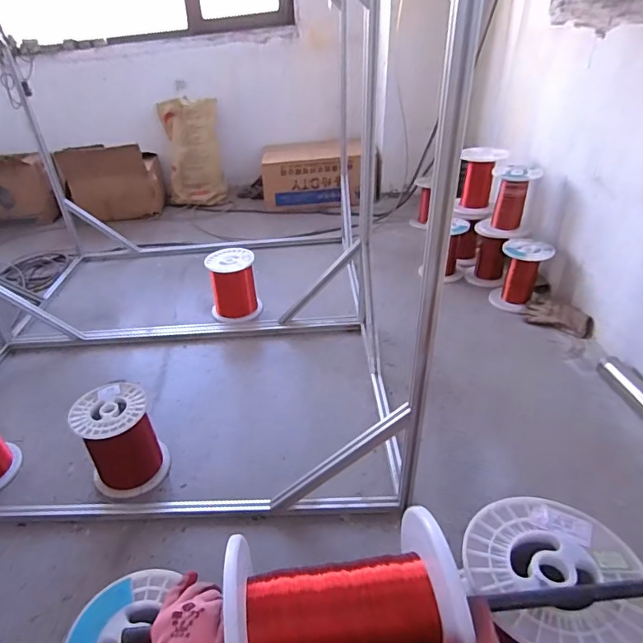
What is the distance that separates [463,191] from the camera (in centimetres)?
206.6

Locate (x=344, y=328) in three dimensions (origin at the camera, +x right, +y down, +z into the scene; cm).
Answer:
(7.7, 3.4, 174.8)

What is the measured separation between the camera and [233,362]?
1.681m

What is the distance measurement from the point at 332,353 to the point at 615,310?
0.883 meters

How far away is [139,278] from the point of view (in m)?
2.148

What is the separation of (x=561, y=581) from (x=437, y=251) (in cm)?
47.6

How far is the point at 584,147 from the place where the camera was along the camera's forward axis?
167.9 cm

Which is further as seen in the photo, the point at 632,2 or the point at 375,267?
the point at 375,267

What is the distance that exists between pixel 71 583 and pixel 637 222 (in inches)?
69.53

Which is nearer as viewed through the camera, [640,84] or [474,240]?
[640,84]

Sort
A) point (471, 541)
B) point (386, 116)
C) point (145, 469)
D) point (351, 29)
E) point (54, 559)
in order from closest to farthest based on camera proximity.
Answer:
point (471, 541), point (54, 559), point (145, 469), point (351, 29), point (386, 116)

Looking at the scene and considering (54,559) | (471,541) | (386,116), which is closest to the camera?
(471,541)

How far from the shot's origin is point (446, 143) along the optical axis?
685 mm

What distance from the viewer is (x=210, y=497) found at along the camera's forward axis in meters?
1.149

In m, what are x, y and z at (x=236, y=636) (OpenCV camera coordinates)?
(-0.082, 0.304, 0.416)

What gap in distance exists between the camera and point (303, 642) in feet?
1.506

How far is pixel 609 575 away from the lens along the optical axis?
0.558m

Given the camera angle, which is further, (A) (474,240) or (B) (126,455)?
(A) (474,240)

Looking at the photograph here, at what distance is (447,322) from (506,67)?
46.65 inches

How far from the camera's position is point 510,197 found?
1.817 meters

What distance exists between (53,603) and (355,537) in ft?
2.271

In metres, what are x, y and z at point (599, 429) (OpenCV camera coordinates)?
(0.698, 0.280, 1.244)

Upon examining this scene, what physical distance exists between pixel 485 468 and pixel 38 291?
6.526 ft
